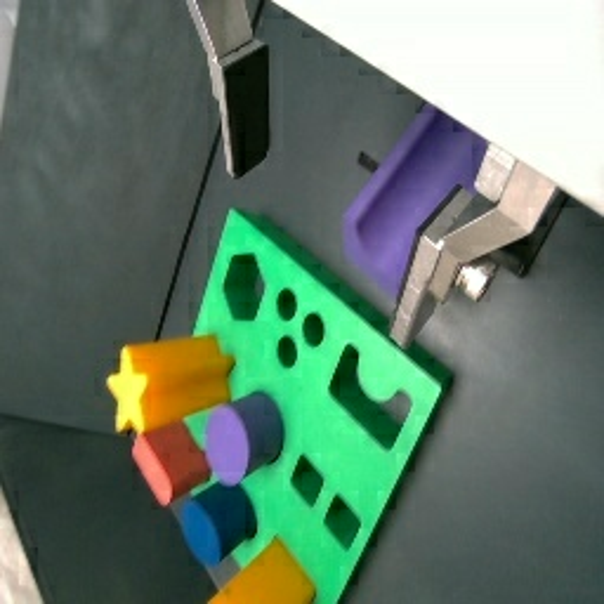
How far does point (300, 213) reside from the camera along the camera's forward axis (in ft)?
1.240

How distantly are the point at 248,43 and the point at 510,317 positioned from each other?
24.1 cm

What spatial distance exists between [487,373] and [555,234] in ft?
0.296

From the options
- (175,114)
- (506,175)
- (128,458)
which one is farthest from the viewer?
(128,458)

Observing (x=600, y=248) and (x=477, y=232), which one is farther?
(x=600, y=248)

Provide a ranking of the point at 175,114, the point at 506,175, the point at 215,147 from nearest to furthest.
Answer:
the point at 506,175
the point at 175,114
the point at 215,147

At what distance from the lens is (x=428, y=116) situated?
0.766 ft

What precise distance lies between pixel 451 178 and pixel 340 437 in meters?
0.171

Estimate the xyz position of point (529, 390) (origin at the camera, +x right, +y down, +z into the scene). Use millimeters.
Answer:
(175, 48, 273)

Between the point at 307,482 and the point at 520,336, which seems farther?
the point at 307,482

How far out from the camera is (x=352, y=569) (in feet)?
0.992

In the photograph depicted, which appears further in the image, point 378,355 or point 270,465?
point 270,465

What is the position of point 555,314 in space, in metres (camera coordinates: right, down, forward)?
(0.188, 0.006, 0.263)

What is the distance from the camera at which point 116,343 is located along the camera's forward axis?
49.7 cm

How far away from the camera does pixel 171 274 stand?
1.566 ft

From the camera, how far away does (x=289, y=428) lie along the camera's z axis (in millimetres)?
332

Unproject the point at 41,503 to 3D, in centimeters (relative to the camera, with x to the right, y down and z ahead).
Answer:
(-31.4, 18.5, 45.3)

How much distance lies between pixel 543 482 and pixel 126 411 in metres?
0.323

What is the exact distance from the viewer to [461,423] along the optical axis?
0.983 feet

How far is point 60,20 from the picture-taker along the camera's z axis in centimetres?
36.5

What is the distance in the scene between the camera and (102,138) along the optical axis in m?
0.408

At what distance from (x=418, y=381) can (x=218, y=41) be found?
0.212 metres

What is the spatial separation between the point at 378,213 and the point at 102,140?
33.7 centimetres
